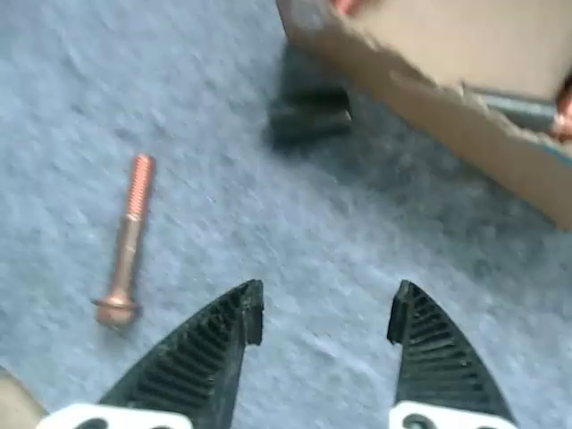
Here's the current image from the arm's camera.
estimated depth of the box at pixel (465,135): 0.151 m
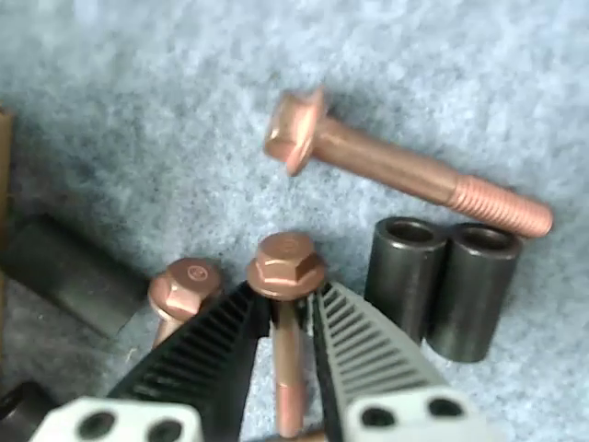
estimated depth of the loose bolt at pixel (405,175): 0.096 m
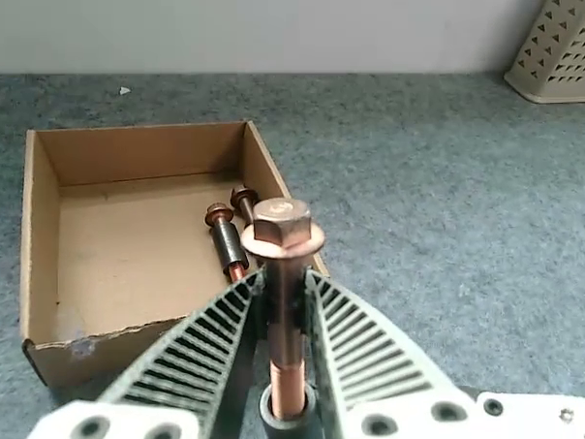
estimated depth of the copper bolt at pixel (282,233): 0.105 m
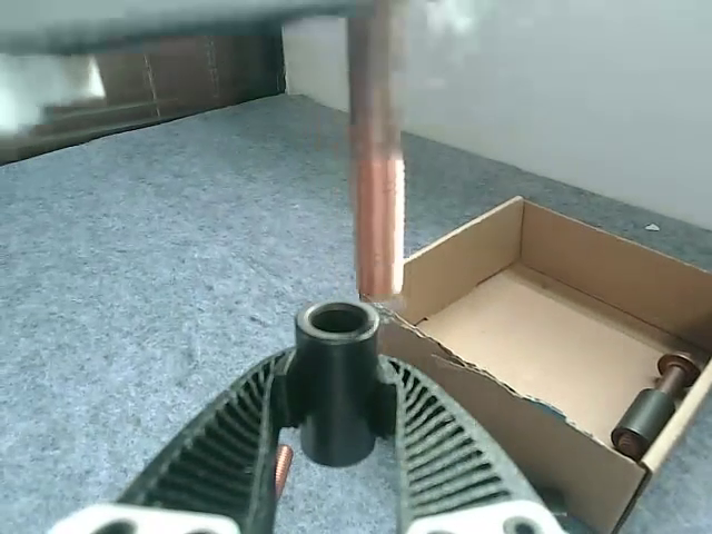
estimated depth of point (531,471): 0.233 m
